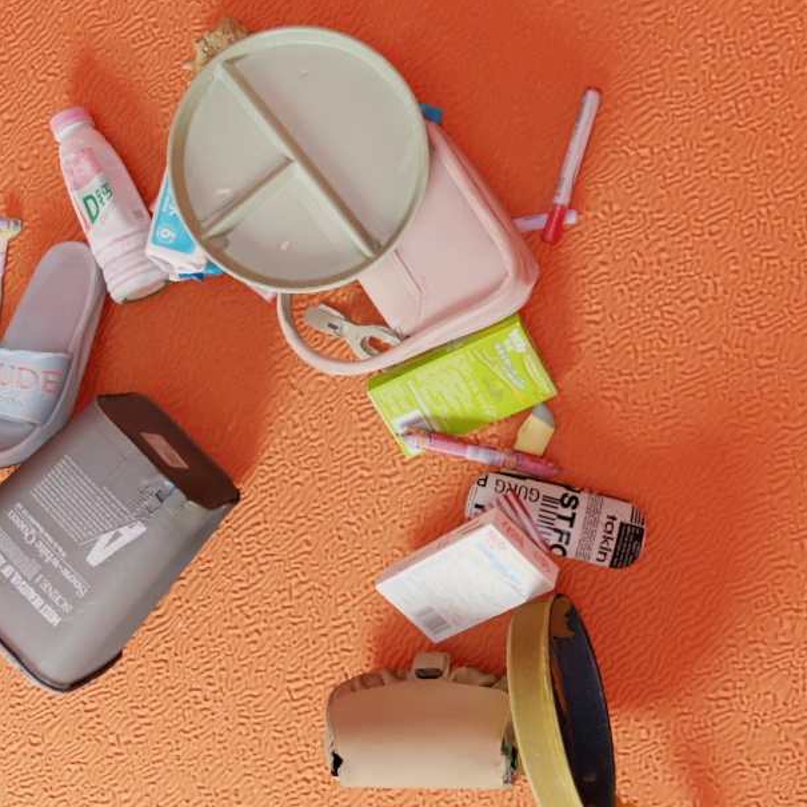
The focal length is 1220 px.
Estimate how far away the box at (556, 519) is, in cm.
112.4
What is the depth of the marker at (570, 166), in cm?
110.2
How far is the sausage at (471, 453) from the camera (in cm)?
112.5
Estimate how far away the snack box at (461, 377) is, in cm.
112.9
